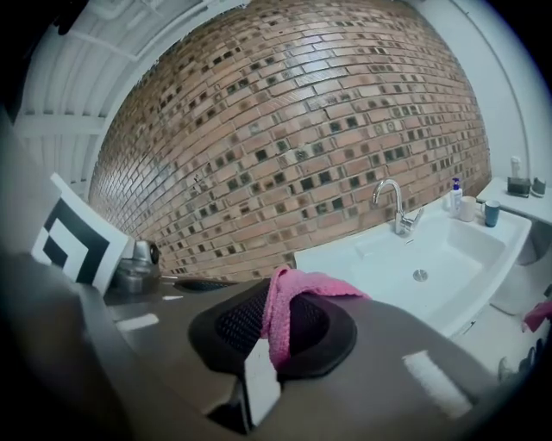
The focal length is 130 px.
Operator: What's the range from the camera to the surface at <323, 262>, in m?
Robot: approximately 0.505 metres
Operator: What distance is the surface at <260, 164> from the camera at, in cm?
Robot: approximately 50.4 centimetres
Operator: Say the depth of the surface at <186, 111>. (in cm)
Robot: approximately 45.8 centimetres
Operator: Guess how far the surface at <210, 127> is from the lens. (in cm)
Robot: approximately 47.5 centimetres
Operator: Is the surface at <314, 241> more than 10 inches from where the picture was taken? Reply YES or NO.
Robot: YES
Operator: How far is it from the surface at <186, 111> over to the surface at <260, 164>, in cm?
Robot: approximately 48.6 centimetres
